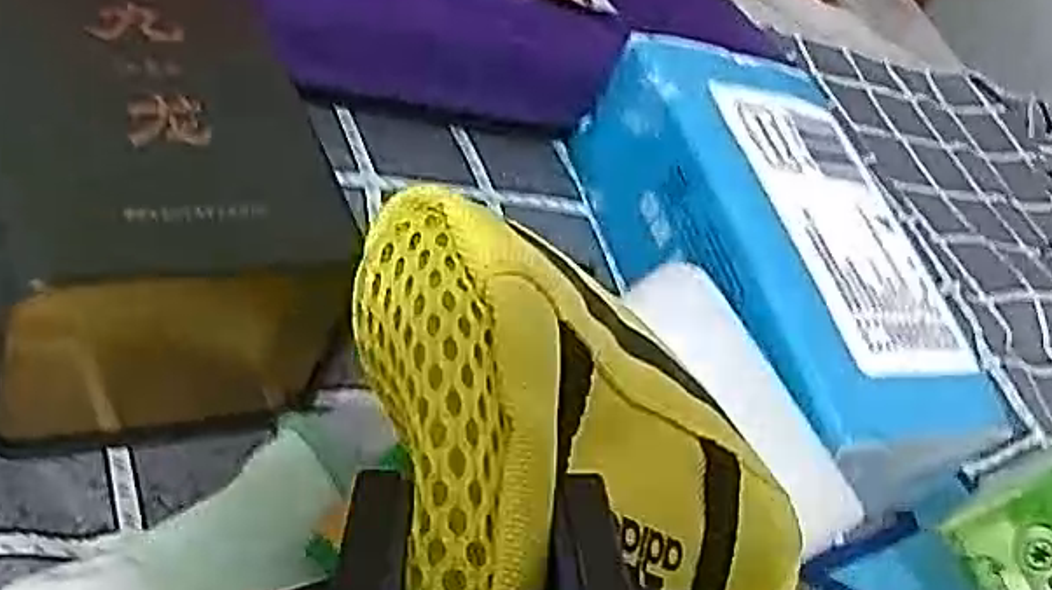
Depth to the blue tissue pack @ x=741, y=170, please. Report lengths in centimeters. About 32.3cm.
